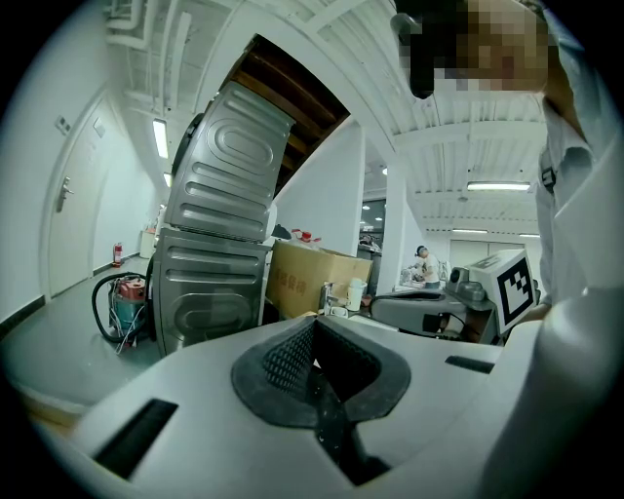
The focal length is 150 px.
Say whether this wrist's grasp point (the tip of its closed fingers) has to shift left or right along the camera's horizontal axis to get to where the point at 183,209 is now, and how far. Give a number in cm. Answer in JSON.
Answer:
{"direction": "left", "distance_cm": 53.1}

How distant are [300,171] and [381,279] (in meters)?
1.982

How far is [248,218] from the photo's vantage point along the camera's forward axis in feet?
2.254

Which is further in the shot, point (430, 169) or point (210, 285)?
point (430, 169)

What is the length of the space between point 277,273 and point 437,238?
646.9 cm

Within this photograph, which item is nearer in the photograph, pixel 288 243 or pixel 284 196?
pixel 288 243

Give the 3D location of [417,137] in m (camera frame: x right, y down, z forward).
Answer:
(1.410, -1.456, 1.464)

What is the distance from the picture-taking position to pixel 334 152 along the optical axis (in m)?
1.663

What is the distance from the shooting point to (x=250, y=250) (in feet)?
2.328

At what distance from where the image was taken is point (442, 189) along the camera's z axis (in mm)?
2633

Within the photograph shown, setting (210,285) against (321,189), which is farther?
(321,189)

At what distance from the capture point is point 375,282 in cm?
204.5

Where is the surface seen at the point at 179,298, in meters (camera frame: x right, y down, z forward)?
(-0.566, 0.226, 0.481)

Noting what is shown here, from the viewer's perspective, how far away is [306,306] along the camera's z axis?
0.810m

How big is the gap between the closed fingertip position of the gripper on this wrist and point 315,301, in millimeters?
709

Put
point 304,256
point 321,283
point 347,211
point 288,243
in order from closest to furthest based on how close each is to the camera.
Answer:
point 321,283
point 304,256
point 288,243
point 347,211

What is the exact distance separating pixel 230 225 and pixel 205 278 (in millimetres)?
265

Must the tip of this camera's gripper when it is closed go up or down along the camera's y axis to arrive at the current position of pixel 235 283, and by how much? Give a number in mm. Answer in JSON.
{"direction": "down", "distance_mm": 130}

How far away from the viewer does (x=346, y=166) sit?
4.952 ft

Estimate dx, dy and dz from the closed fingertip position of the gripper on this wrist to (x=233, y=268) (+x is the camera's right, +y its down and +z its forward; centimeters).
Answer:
(-38.9, 5.5, 54.3)

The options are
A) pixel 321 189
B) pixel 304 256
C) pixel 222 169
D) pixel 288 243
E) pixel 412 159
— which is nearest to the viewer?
pixel 222 169

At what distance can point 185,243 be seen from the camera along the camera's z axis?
0.495 meters

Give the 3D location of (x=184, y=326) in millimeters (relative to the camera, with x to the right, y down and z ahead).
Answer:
(-573, 364, 485)

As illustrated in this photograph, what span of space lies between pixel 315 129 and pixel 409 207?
3421 millimetres

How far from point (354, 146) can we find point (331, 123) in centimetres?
44.0

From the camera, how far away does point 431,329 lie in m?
0.115

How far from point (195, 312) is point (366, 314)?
88.2cm
